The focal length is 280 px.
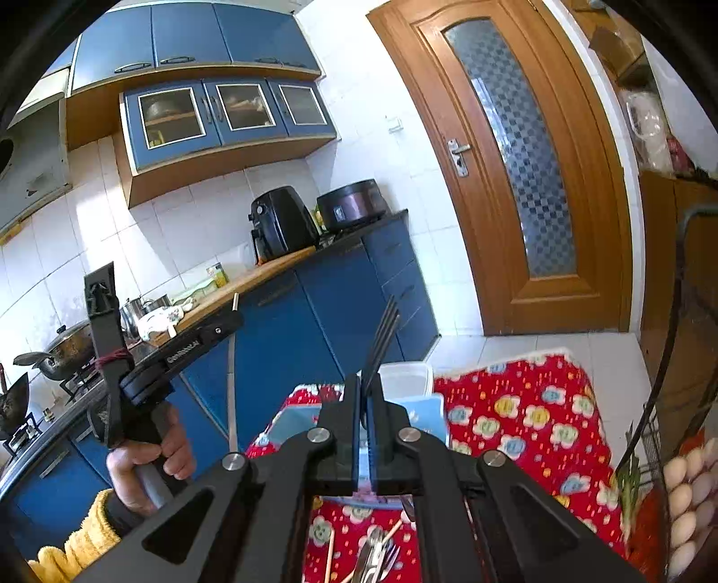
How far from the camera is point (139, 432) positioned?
141 mm

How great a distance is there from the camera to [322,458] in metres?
0.07

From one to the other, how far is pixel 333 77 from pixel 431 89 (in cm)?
59.5

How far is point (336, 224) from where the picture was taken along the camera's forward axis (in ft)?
4.14

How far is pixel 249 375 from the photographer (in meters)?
0.72

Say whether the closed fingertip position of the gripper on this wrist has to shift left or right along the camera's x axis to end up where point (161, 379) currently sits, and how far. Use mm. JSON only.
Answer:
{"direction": "left", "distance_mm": 136}

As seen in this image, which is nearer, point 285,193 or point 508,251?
point 285,193

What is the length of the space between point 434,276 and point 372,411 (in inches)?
57.65

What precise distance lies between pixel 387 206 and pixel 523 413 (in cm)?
131.1

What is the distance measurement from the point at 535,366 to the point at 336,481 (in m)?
0.43

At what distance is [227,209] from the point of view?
1159 millimetres

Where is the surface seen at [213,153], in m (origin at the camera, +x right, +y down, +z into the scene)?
(-0.564, -0.612, 0.823)

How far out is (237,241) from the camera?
1203 millimetres

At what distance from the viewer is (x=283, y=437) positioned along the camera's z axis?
0.29 m

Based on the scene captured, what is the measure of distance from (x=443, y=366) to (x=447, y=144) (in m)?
1.11

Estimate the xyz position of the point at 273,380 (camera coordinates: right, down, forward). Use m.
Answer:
(-0.260, 0.209, 0.784)

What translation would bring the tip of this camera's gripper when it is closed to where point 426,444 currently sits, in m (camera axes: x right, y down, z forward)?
(0.019, 0.003, -0.056)

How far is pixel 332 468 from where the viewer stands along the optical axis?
2.58 inches

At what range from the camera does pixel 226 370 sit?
66.7 cm

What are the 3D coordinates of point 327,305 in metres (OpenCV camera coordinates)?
(-0.114, -0.021, 0.967)

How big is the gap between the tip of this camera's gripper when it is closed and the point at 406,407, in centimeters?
15.4

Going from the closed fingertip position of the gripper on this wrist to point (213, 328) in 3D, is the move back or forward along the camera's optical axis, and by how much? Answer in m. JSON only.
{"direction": "forward", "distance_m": 0.091}

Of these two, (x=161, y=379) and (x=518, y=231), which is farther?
(x=518, y=231)

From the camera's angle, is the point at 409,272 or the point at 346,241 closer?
the point at 346,241

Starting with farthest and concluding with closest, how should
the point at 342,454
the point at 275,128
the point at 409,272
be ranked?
the point at 409,272 → the point at 275,128 → the point at 342,454

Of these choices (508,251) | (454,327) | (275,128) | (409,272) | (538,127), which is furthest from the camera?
(454,327)

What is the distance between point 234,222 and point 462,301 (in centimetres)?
126.8
